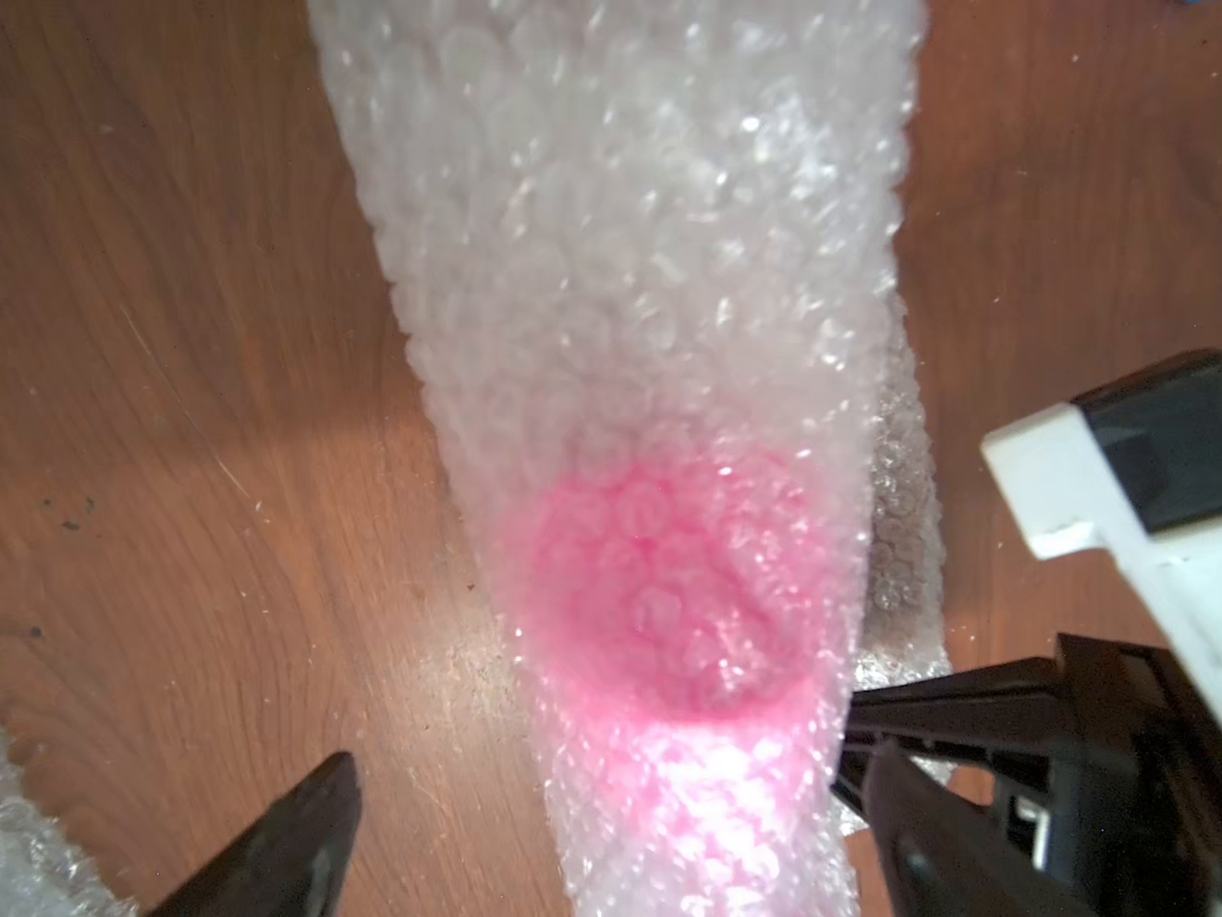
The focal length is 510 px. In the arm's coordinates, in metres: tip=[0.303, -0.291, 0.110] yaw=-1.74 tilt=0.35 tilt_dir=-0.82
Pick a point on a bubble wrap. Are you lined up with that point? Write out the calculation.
Bubble wrap: at (30, 873)
Spot straight below the gripper: (563, 567)
Error right in the picture ~ -0.175 m
Error up in the picture ~ -0.084 m
Picture right, in the arm's axes = (cos(yaw), sin(yaw)) = (cos(-1.74), sin(-1.74)) = (-0.168, -0.986)
Picture up, in the arm's axes = (-sin(yaw), cos(yaw)) = (0.986, -0.168)
Move = error right * picture right + error up * picture up = -0.175 * (-0.168, -0.986) + (-0.084) * (0.986, -0.168) = (-0.053, 0.187) m
New position = tip + move = (0.303, -0.291) + (-0.053, 0.187) = (0.250, -0.104) m
Length of the move = sqrt((-0.053)**2 + 0.187**2) = 0.194 m
Lined up (within 0.02 m)? 0.194 >= 0.02, so no
